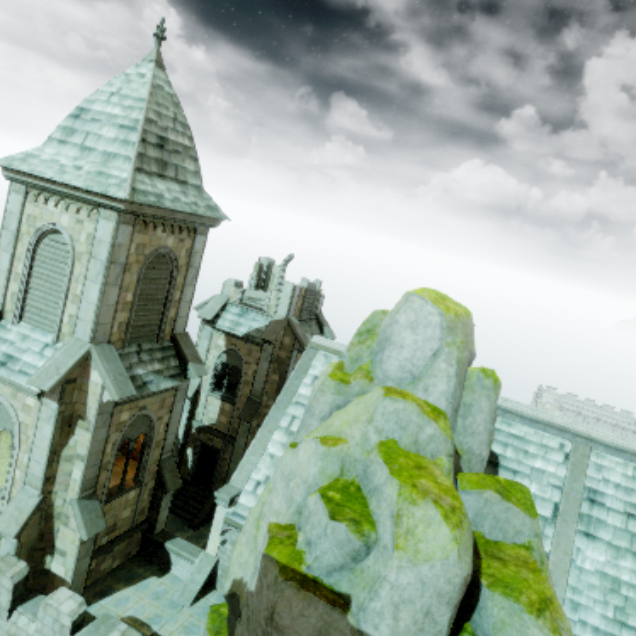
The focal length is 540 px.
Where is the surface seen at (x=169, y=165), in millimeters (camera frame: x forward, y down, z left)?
(19593, -5537, 5335)

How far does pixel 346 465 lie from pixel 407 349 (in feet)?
12.4

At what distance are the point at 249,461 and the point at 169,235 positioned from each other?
9670 mm

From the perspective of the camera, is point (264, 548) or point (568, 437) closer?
point (264, 548)

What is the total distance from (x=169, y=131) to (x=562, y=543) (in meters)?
20.3

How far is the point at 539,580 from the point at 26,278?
1780cm

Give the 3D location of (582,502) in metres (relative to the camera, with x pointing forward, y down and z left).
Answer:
(20.32, 6.82, -9.89)

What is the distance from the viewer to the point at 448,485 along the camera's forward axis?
10.5 m

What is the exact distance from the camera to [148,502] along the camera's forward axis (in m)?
22.8

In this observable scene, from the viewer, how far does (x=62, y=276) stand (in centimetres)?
1868

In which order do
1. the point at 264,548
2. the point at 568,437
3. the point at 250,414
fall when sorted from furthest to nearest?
the point at 250,414
the point at 568,437
the point at 264,548

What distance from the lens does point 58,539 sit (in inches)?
753

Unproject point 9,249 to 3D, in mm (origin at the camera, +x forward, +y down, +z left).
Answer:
(19343, -2453, 10686)

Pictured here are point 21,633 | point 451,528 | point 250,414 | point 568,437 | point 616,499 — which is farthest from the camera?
point 250,414

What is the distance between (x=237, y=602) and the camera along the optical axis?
495 inches

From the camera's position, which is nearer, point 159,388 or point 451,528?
point 451,528

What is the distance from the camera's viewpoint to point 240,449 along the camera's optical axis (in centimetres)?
3197

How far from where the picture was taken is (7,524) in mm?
18047

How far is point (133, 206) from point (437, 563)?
45.0 ft

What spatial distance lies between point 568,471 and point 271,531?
14320 millimetres

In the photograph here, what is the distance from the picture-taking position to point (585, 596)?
18.7 m

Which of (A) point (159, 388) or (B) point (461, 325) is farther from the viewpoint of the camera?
(A) point (159, 388)

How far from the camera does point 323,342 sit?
25.6 metres
